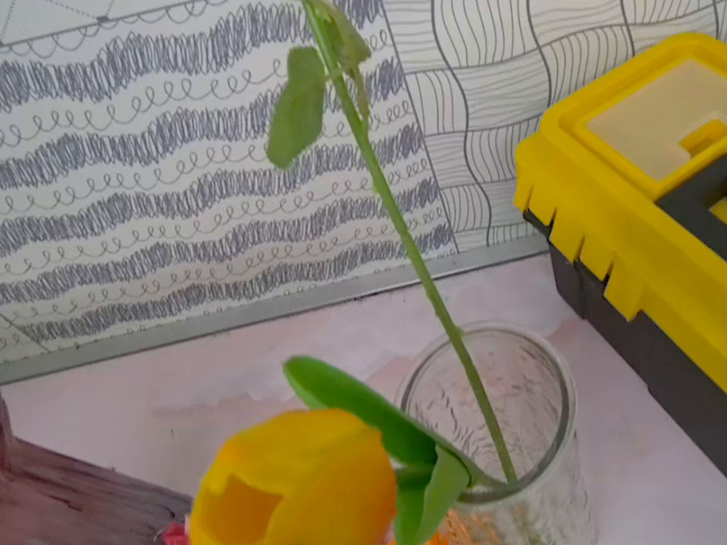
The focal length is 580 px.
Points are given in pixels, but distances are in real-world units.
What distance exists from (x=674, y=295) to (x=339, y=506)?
0.748ft

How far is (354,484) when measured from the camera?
0.411 ft

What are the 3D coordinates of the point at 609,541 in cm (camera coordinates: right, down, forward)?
(16.3, 16.7, 36.5)

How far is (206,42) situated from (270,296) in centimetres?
25.3

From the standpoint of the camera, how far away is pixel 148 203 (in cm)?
53.5

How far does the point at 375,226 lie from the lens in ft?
1.801

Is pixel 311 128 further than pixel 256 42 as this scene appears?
No

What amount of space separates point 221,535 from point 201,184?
0.431 metres

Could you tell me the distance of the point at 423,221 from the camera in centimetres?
54.4

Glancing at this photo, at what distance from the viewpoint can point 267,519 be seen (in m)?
0.113

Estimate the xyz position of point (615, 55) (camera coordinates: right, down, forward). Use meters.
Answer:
(0.195, -0.158, 0.416)

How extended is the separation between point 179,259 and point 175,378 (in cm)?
9.9

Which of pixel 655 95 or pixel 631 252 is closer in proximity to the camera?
pixel 631 252

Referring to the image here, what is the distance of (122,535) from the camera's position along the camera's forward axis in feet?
1.276

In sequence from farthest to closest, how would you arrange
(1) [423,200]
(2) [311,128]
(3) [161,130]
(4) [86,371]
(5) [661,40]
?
(4) [86,371] → (1) [423,200] → (3) [161,130] → (5) [661,40] → (2) [311,128]

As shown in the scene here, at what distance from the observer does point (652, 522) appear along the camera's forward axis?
361 mm

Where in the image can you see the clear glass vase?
(533, 519)

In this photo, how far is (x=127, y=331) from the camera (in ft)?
2.145
